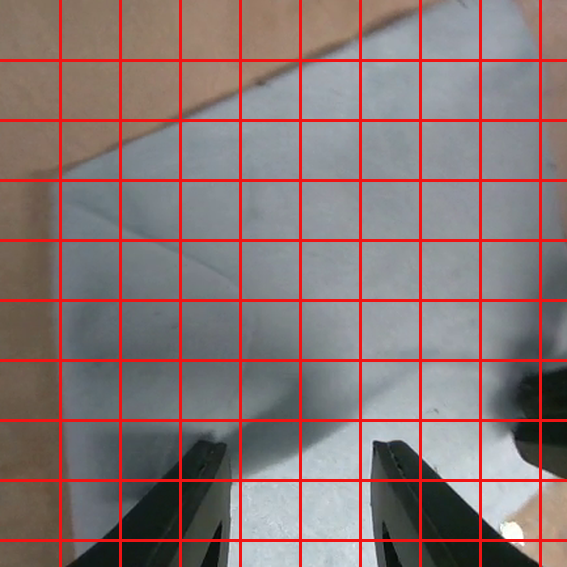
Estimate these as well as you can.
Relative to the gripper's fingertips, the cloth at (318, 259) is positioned 3 millimeters to the right, 35 millimeters up and 17 millimeters forward.
